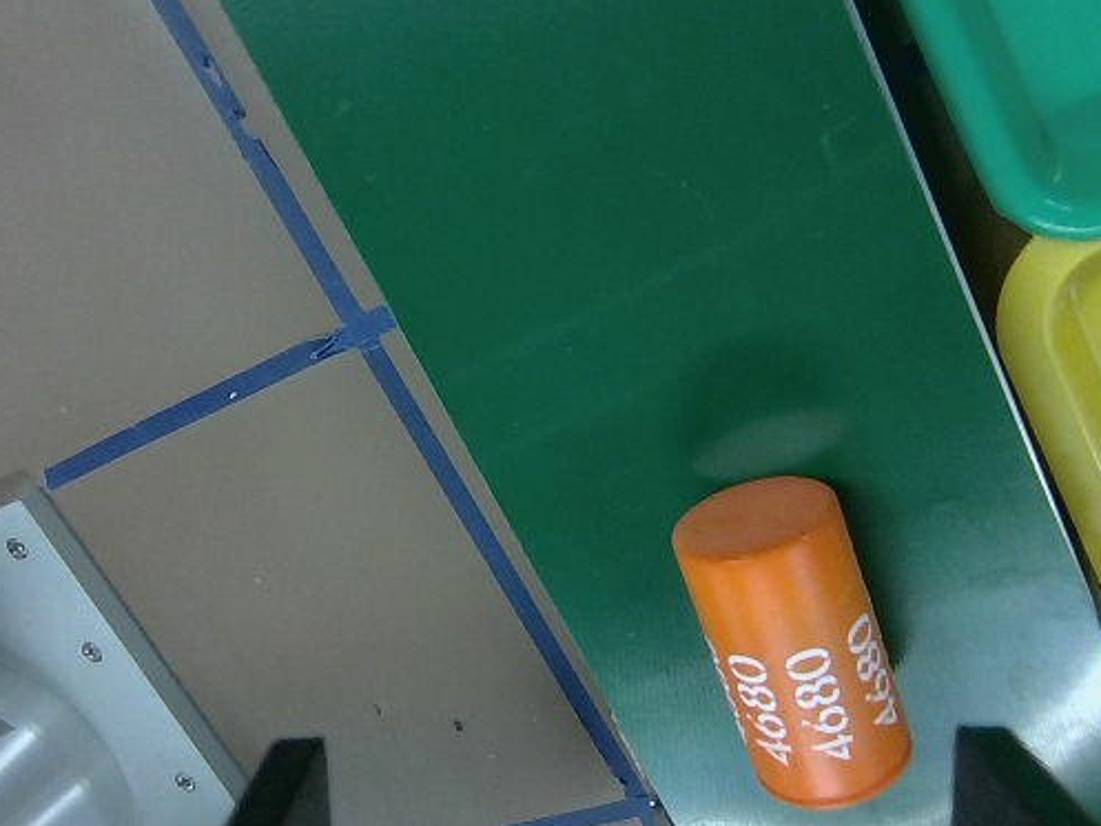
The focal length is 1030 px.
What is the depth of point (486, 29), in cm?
26.7
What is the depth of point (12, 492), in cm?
46.7
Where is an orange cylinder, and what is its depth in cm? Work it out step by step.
Pixel: (763, 550)
Opposite edges: (742, 484), (849, 805)
Size in pixels = sqrt((849 - 742)^2 + (805 - 484)^2) = 338 px
Actual size ≈ 9.1 cm
Distance = focal length * actual size / size in pixels = 1030 * 9.1 / 338 = 27.7 cm
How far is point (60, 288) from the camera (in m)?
0.425
